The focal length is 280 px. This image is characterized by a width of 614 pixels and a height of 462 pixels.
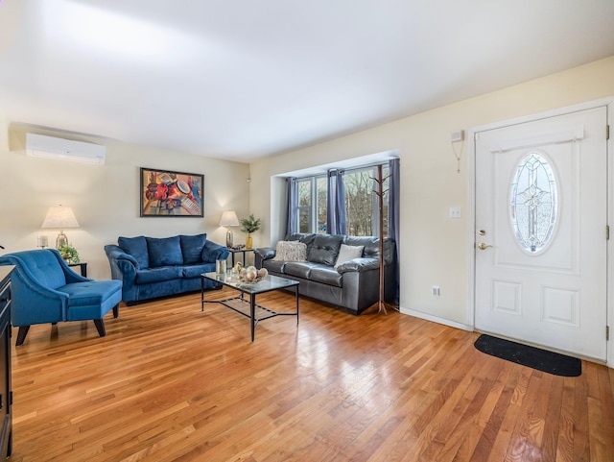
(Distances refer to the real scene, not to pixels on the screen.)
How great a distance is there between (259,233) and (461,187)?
409 cm

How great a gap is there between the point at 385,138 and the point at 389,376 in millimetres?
2892

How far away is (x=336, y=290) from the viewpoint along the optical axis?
147 inches

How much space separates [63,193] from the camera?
165 inches

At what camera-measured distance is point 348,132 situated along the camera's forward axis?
13.6ft

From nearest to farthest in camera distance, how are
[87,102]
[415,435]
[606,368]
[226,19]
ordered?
[415,435] < [226,19] < [606,368] < [87,102]

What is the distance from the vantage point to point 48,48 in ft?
7.00

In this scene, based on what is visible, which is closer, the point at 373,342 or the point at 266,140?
the point at 373,342

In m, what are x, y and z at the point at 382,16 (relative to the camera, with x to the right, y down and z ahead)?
(0.48, -1.37, 1.83)

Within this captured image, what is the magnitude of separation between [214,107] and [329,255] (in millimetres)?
2648

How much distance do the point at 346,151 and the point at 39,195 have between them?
4428 millimetres

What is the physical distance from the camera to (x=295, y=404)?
1831 mm

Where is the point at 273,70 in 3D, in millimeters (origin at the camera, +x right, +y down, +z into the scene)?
(-286, -1387, 2465)

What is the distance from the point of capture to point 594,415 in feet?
5.69

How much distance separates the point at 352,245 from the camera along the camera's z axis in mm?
4422

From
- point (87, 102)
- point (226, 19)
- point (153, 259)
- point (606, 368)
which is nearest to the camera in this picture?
point (226, 19)

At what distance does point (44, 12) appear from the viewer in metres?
1.78

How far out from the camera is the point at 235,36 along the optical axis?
203 centimetres

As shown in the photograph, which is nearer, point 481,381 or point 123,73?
point 481,381

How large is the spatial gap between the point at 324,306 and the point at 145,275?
2519mm

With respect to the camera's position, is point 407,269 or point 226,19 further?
point 407,269

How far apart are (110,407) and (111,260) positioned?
2.86 metres

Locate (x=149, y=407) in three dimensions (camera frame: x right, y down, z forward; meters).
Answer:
(-1.00, 1.12, 1.80)
